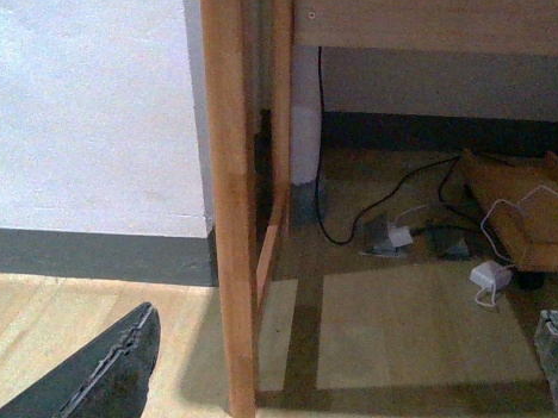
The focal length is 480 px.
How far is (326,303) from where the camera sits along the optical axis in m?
0.85

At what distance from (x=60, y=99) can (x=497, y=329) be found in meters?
0.80

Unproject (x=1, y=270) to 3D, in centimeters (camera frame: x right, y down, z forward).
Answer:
(-55.2, 12.4, 96.9)

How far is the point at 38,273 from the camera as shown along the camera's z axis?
963mm

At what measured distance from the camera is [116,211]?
89.2cm

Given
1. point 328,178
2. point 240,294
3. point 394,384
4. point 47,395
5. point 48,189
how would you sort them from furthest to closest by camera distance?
1. point 328,178
2. point 48,189
3. point 394,384
4. point 240,294
5. point 47,395

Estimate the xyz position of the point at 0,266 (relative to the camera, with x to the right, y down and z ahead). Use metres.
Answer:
(-0.553, 0.115, 0.968)

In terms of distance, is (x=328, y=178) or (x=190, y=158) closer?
(x=190, y=158)

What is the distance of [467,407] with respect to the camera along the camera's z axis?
65.2 cm

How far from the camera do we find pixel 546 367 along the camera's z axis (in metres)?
0.09

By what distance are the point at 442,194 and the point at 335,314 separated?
514mm

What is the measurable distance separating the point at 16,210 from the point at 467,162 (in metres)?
0.98

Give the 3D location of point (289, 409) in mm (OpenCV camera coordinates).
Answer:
(15, 283, 661)

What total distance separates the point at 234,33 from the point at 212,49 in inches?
0.88

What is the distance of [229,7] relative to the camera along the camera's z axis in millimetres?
386

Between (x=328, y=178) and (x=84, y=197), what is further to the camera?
(x=328, y=178)

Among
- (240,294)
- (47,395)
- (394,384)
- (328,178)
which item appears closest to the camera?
(47,395)

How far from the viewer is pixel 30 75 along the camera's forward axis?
2.392ft

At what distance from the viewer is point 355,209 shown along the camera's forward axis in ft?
3.63

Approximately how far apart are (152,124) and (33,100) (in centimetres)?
17.9

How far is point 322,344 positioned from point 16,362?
0.48m

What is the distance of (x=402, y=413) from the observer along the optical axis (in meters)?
0.65

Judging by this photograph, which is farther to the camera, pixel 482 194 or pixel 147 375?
pixel 482 194
